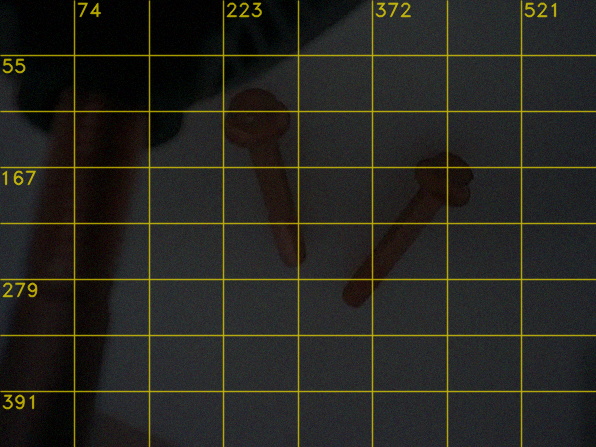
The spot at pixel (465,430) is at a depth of 21 centimetres.
